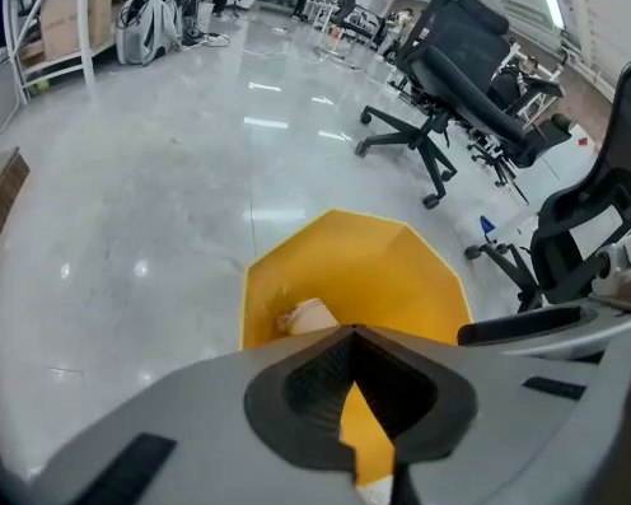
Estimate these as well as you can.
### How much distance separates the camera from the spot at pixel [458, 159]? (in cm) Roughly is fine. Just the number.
128

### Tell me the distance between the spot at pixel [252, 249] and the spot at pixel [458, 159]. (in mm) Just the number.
1806

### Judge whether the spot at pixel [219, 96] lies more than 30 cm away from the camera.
yes

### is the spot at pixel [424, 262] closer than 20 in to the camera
yes

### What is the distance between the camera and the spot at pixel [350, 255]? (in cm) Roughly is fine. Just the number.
24

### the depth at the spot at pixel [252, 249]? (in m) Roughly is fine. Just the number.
0.44

